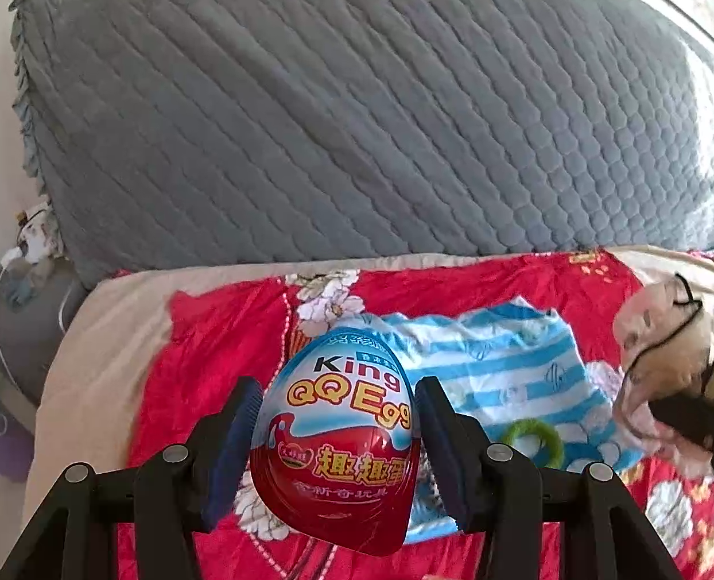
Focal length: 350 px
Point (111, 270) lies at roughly 548 mm from the camera.
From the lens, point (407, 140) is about 502 mm away.
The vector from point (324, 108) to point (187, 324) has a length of 363 mm.
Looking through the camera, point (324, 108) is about 462 mm away.
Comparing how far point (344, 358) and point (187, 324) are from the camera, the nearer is point (344, 358).
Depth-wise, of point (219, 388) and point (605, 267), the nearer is point (219, 388).
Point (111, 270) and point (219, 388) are 374 mm apart.
